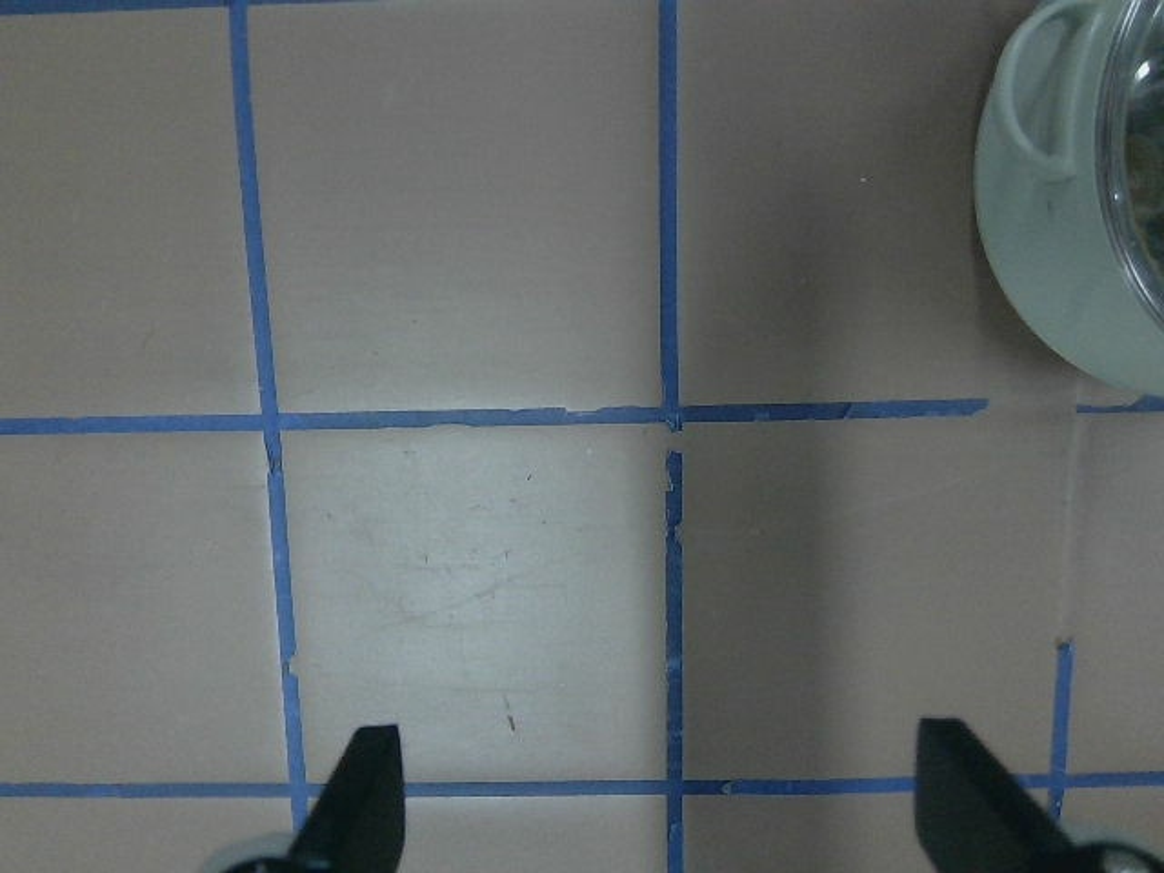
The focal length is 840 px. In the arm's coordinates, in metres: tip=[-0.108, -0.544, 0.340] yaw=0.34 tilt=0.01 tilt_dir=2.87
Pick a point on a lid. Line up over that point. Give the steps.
Lid: pixel (1130, 144)
Going straight down, the gripper lands at: (618, 475)
Error right in the picture ≈ 0.225 m
Error up in the picture ≈ 0.158 m
Picture right, in the arm's axes = (cos(yaw), sin(yaw)) = (cos(0.34), sin(0.34)) = (0.943, 0.333)
Picture up, in the arm's axes = (-sin(yaw), cos(yaw)) = (-0.333, 0.943)
Move = error right · picture right + error up · picture up = 0.225 · (0.943, 0.333) + 0.158 · (-0.333, 0.943) = (0.160, 0.224) m
Target = tip + move = (-0.108, -0.544) + (0.160, 0.224) = (0.052, -0.320) m
Length of the move = √(0.160² + 0.224²) = 0.275 m
Lined up already (within 0.02 m)? 0.275 ≥ 0.02, so no
